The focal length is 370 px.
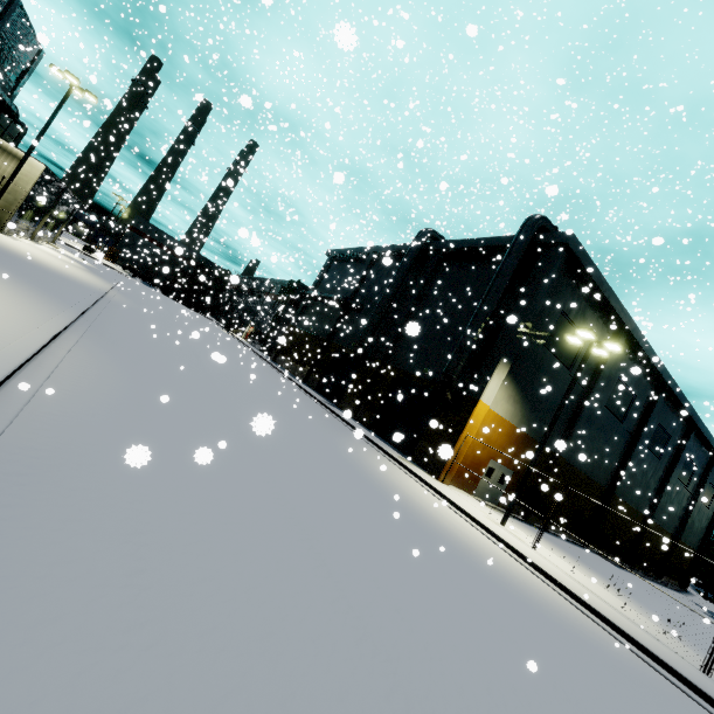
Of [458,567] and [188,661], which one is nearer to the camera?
[188,661]

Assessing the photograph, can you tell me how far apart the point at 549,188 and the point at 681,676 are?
12638 millimetres

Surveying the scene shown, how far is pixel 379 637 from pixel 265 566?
5.54 feet

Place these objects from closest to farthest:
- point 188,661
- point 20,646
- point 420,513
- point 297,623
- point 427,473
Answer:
point 20,646, point 188,661, point 297,623, point 420,513, point 427,473

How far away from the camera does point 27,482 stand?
4.05 metres

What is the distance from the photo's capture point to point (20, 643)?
8.43 feet

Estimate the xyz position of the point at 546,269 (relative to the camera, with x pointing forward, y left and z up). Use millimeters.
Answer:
(21270, -10808, 5029)

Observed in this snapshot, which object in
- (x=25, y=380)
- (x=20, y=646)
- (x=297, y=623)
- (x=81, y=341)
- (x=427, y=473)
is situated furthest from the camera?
(x=427, y=473)

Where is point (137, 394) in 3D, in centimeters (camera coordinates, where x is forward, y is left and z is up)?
(864, 507, -85)

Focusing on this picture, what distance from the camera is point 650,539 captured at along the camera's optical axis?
39.0m

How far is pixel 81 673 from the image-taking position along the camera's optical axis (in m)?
2.60

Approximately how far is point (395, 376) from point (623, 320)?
1593cm

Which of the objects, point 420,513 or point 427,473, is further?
point 427,473

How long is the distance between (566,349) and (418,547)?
813 inches

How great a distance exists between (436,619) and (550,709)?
5.84 ft

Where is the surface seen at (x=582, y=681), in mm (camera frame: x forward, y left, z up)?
(6762, -4010, -5766)

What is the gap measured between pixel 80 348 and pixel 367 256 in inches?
1308

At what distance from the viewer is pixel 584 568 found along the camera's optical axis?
19.6 m

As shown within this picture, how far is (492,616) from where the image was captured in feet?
24.3

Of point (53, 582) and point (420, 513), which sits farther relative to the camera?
point (420, 513)

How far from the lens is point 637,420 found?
3183 cm

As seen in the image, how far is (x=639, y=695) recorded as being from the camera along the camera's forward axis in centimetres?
758

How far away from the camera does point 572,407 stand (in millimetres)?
26341
